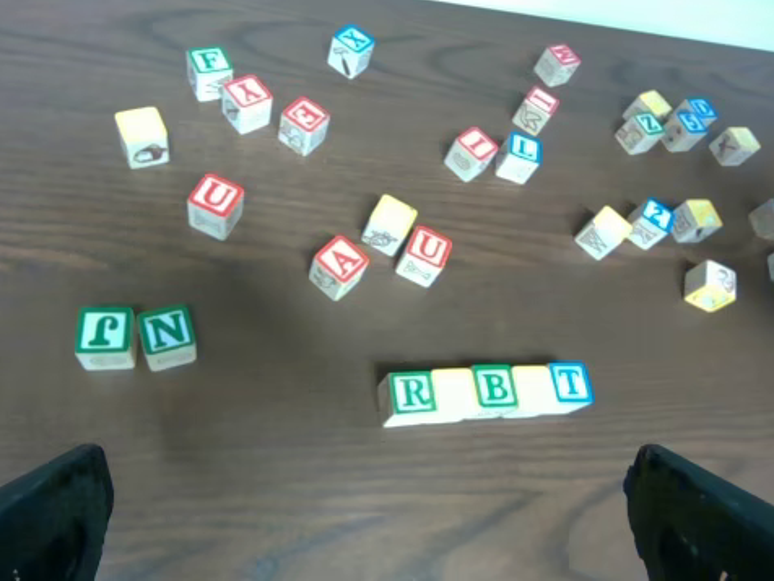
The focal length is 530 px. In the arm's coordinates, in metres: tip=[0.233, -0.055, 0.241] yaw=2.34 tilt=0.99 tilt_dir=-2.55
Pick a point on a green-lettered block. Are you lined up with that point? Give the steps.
Green-lettered block: at (168, 329)
Going straight down, the gripper lands at: (251, 548)
Offset right in the picture ≈ -0.066 m
Offset up in the picture ≈ 0.118 m
Picture right, in the arm's axes = (cos(yaw), sin(yaw)) = (cos(2.34), sin(2.34)) = (-0.696, 0.718)
Picture up, in the arm's axes = (-sin(yaw), cos(yaw)) = (-0.718, -0.696)
Move = offset right × picture right + offset up × picture up = -0.066 × (-0.696, 0.718) + 0.118 × (-0.718, -0.696) = (-0.039, -0.130) m
Target = tip + move = (0.233, -0.055) + (-0.039, -0.130) = (0.194, -0.185) m
Length of the move = √((-0.039)² + (-0.130)²) = 0.136 m
Lined up (within 0.02 m)? 0.136 ≥ 0.02, so no
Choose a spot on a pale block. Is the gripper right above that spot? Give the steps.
Pale block: at (391, 220)
Going straight down, the gripper lands at: (251, 548)
Offset right in the picture ≈ 0.077 m
Offset up in the picture ≈ 0.225 m
Picture right, in the arm's axes = (cos(yaw), sin(yaw)) = (cos(2.34), sin(2.34)) = (-0.696, 0.718)
Picture up, in the arm's axes = (-sin(yaw), cos(yaw)) = (-0.718, -0.696)
Move = offset right × picture right + offset up × picture up = 0.077 × (-0.696, 0.718) + 0.225 × (-0.718, -0.696) = (-0.215, -0.101) m
Target = tip + move = (0.233, -0.055) + (-0.215, -0.101) = (0.018, -0.156) m
Length of the move = √((-0.215)² + (-0.101)²) = 0.238 m
Lined up (within 0.02 m)? 0.238 ≥ 0.02, so no
